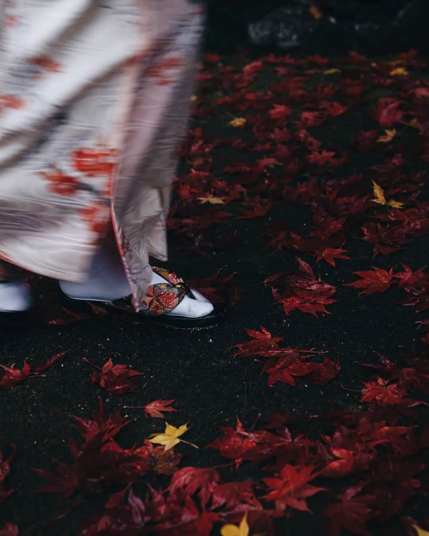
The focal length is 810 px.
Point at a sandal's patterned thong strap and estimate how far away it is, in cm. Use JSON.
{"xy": [160, 294], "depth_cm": 114.5}
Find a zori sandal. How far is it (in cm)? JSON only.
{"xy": [156, 299], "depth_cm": 114.5}
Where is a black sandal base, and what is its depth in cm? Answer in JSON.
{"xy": [148, 318], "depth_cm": 118.3}
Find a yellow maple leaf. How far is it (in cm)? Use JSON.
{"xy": [170, 436], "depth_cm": 100.2}
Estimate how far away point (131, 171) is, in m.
0.968
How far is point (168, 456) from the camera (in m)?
0.974
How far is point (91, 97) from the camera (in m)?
0.937
